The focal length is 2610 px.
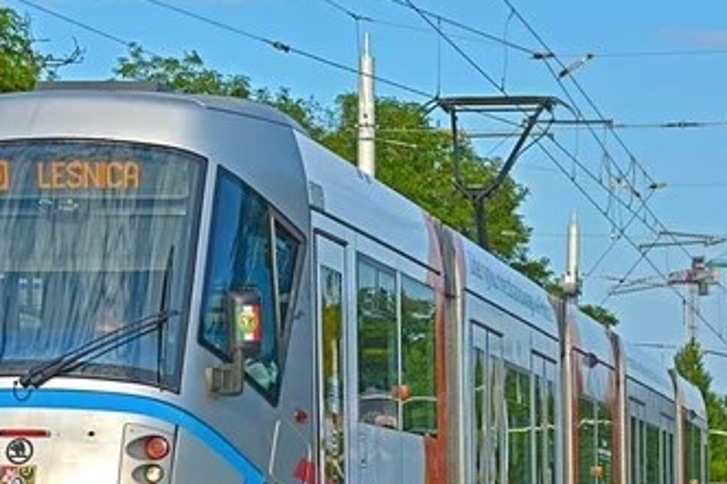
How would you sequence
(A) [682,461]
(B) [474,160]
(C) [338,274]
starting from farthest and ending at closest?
(B) [474,160] → (A) [682,461] → (C) [338,274]

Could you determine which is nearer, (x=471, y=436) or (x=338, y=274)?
(x=338, y=274)

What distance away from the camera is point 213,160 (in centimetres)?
1629

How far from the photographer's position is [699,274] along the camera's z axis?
232 feet

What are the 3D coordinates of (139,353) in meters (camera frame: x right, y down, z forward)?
(-1.34, 0.67, 15.56)

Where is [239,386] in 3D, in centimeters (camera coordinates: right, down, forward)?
(-76, 89, 1597)

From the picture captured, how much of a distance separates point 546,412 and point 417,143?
4283cm

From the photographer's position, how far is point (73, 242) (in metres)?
15.8

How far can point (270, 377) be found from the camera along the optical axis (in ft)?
54.5

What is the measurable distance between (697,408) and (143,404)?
2655 centimetres

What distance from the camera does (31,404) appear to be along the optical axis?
15.4 metres

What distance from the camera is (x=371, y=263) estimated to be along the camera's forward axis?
19.2 meters

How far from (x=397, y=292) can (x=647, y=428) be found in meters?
14.8

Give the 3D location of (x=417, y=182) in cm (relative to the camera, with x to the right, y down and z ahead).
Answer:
(141, -156, 6874)

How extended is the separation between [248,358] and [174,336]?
62 centimetres

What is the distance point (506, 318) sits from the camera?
24.5 meters

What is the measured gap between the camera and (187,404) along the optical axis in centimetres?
1557

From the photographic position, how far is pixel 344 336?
1823 cm

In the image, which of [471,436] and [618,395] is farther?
[618,395]

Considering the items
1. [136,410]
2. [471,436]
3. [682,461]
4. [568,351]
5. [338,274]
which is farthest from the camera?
[682,461]

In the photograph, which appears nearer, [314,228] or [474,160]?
[314,228]

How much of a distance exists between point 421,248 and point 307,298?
391cm

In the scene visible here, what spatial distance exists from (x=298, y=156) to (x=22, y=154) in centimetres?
208
